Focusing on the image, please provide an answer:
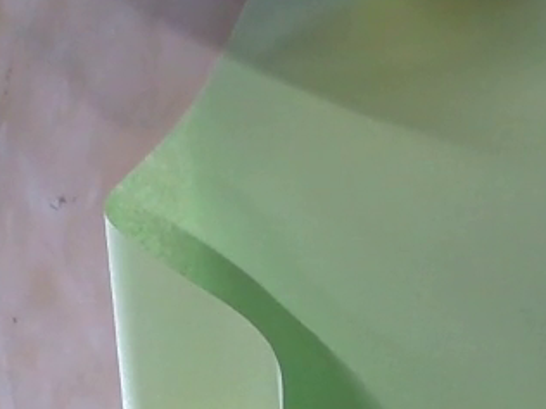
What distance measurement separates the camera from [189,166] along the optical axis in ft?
0.461

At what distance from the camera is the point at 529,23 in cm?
9.5

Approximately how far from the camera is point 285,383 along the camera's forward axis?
0.368 feet

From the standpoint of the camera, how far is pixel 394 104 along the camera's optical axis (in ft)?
0.356

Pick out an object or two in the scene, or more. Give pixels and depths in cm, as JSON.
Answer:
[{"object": "sheet", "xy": [500, 213], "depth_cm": 9.3}]

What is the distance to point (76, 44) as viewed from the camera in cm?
18.3

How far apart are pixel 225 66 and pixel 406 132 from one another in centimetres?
4.8

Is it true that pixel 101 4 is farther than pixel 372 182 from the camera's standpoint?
Yes

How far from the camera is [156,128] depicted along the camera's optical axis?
15.1 centimetres

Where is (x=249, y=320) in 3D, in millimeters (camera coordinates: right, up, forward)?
(-4, -21, 121)

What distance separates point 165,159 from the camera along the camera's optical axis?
147 millimetres

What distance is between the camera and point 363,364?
10.3 centimetres

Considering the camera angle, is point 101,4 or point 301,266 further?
point 101,4

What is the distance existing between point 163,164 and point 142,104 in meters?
0.019

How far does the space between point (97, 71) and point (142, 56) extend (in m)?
0.019

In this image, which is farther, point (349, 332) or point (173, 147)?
point (173, 147)

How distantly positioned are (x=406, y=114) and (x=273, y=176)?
2.8 centimetres

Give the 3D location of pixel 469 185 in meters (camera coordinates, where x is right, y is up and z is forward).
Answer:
(0.028, 0.003, 0.097)
